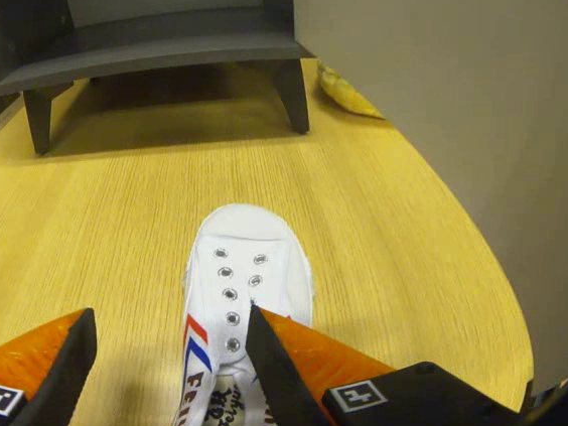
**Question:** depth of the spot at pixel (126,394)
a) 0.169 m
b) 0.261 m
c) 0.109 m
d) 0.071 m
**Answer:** a

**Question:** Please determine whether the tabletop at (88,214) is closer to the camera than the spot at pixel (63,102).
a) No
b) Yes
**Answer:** b

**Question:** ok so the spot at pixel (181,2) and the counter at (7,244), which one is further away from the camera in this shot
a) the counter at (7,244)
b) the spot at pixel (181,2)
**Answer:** b

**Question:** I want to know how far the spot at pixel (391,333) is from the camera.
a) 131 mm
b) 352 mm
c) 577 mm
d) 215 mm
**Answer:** d

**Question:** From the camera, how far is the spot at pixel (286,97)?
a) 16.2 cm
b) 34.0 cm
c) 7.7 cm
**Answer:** b

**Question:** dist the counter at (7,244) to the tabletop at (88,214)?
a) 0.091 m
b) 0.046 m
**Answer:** a

